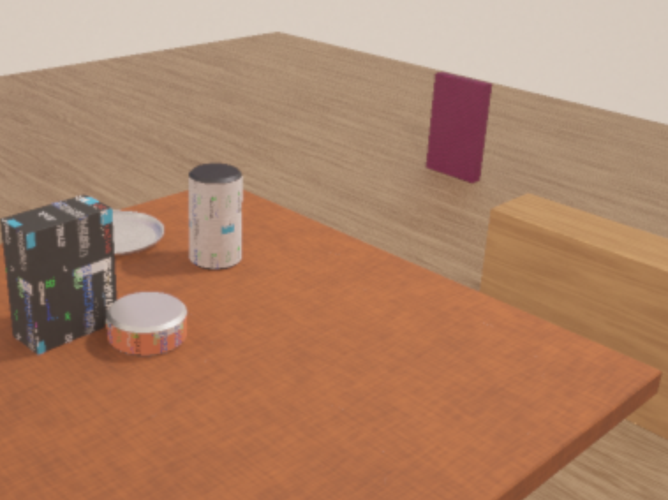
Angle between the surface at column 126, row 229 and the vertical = 90°
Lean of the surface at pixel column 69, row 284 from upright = 0°
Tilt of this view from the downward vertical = 65°
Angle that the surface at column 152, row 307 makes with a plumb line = 90°
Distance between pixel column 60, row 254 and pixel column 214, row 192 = 9.0 inches
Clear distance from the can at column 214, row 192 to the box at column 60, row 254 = 6.0 inches
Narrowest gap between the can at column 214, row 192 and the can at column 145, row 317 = 5.1 inches
